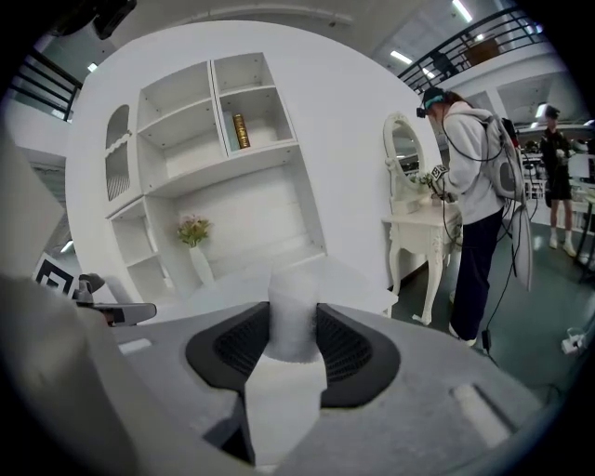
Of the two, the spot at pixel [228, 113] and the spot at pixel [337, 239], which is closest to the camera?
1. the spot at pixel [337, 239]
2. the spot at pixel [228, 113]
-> 2
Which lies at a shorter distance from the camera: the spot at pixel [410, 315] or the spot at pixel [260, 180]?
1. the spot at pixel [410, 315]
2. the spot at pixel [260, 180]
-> 2
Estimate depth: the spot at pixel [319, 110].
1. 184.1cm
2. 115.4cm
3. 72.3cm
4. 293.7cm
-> 3
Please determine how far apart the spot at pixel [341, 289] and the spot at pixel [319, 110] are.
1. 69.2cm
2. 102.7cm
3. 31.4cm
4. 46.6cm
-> 2
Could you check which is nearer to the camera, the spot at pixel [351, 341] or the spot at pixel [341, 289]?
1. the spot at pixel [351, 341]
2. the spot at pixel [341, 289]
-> 1
